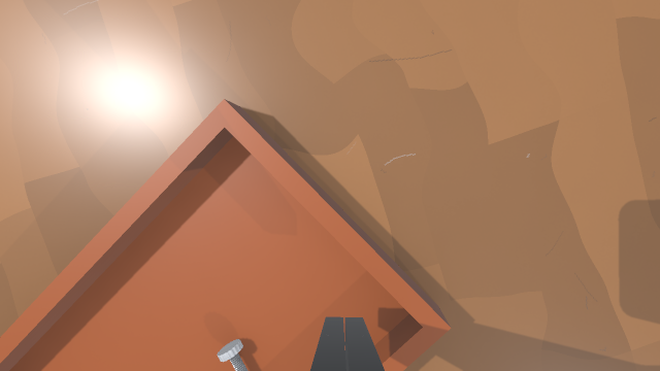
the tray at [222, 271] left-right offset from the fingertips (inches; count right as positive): -1.9
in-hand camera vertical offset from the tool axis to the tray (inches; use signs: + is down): -0.4
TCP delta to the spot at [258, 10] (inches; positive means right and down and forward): [-1.3, -4.3, 1.1]
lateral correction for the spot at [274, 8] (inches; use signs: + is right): -1.0
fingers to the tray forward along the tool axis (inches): 1.0
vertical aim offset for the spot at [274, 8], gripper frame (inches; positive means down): -4.3
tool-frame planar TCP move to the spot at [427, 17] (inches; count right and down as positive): [1.2, -4.2]
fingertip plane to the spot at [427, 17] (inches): 1.0
